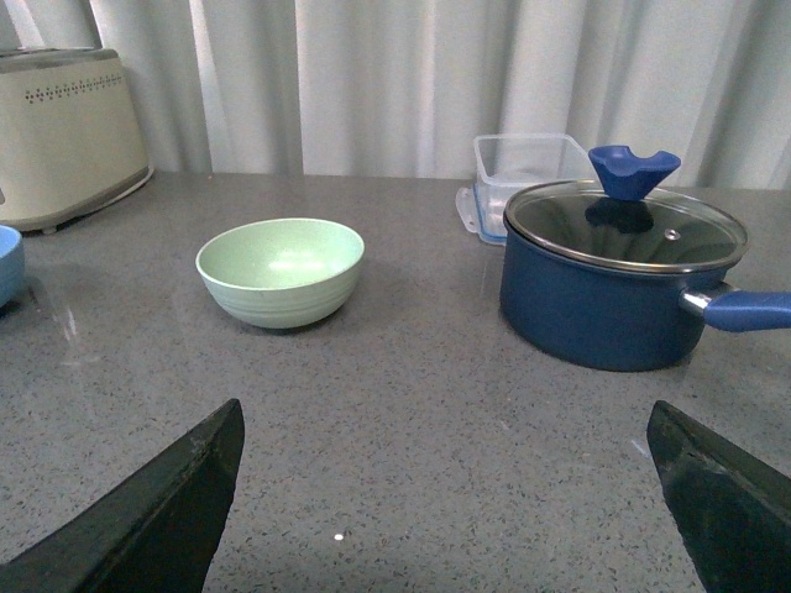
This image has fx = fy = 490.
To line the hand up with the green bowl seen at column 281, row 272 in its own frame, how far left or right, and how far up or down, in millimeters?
left by 116 mm and down by 136 mm
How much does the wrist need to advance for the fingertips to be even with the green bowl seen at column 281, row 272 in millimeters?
~335 mm
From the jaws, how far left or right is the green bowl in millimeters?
left by 116 mm
